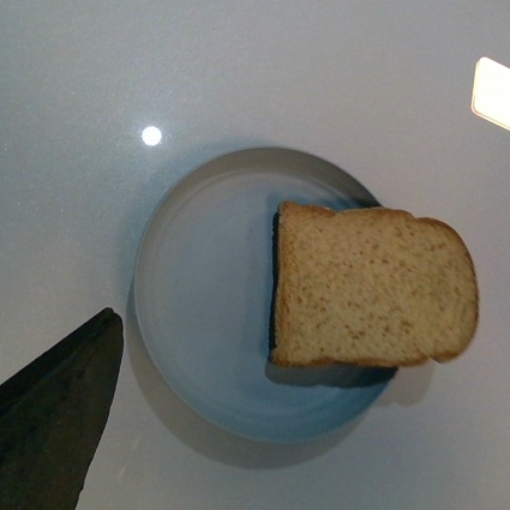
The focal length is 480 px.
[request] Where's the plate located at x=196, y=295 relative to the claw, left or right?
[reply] left
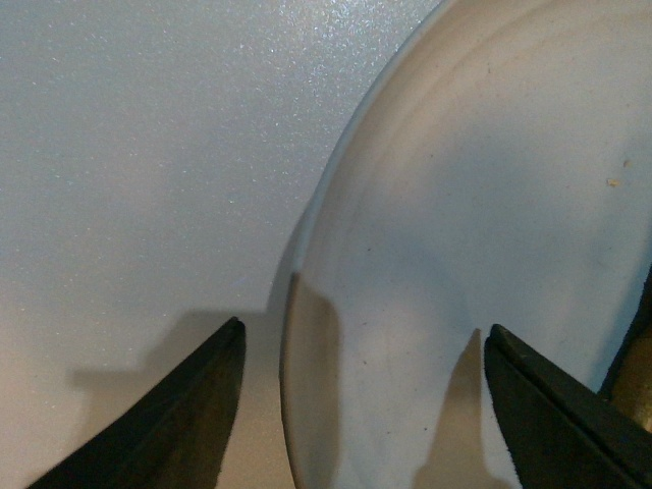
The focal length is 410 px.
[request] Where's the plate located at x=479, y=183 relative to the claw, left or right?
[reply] right
